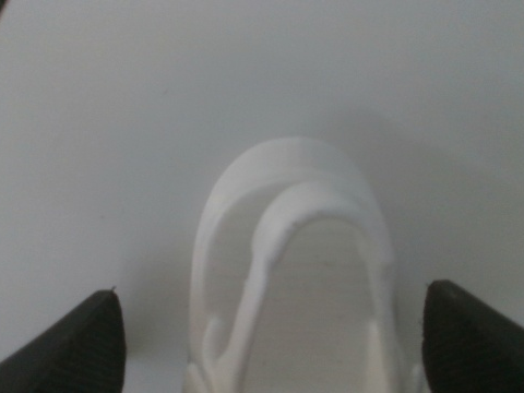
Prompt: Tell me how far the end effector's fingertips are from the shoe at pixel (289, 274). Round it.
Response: Around 2 cm.

